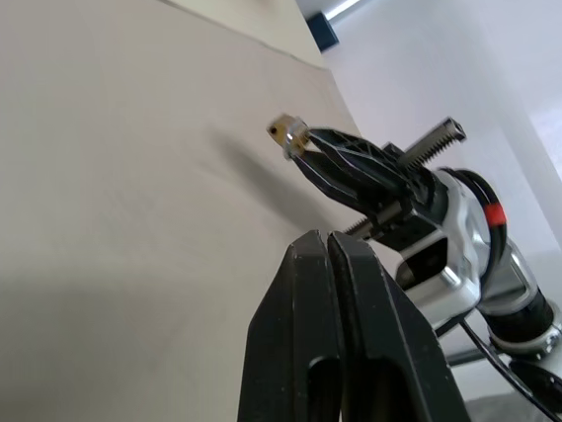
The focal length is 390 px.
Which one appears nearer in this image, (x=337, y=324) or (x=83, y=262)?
(x=337, y=324)

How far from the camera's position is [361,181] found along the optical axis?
0.232 m

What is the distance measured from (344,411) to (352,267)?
25 mm

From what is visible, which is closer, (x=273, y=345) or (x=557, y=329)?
(x=273, y=345)

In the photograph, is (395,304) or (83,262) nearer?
(395,304)

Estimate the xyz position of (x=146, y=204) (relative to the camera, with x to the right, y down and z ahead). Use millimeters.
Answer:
(-59, -3, 171)

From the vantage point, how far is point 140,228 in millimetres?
163

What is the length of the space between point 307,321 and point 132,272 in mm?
107

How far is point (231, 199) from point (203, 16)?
176mm

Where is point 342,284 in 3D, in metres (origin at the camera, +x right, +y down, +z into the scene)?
(0.011, 0.014, 0.072)

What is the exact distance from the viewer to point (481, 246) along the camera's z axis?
230mm

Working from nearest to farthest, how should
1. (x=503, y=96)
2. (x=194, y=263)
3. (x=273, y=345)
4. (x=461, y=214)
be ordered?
(x=273, y=345) → (x=194, y=263) → (x=461, y=214) → (x=503, y=96)

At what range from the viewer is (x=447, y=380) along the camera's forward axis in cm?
5.9

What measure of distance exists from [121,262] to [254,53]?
300 mm

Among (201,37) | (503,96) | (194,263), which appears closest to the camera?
(194,263)

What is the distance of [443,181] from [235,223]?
0.135m

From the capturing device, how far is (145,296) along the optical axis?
0.151 meters

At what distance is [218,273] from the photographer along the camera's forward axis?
0.196m

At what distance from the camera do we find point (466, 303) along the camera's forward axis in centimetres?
20.0

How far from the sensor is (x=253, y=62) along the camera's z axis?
37.5cm

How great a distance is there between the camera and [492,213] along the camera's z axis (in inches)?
9.61

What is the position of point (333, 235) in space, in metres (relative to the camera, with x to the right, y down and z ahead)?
(0.012, 0.006, 0.086)

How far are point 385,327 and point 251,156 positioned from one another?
22.7 centimetres
